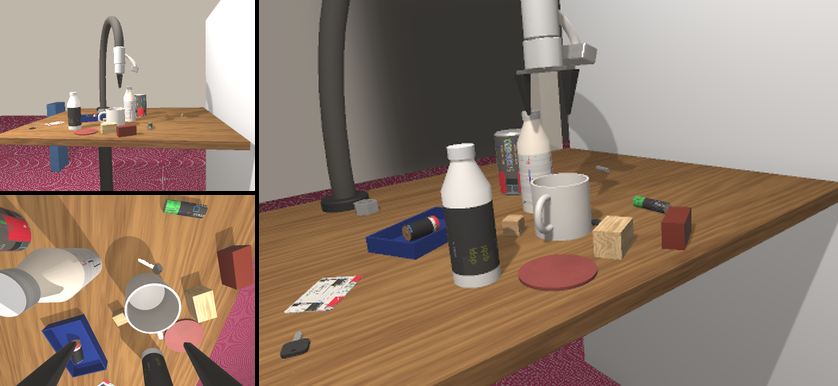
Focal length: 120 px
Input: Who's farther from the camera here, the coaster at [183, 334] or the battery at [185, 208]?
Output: The coaster
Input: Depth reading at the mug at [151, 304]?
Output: Roughly 0.256 m
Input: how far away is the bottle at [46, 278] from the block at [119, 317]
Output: Roughly 0.168 m
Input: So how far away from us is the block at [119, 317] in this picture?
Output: Roughly 0.242 m
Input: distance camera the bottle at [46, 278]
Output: Roughly 0.094 m
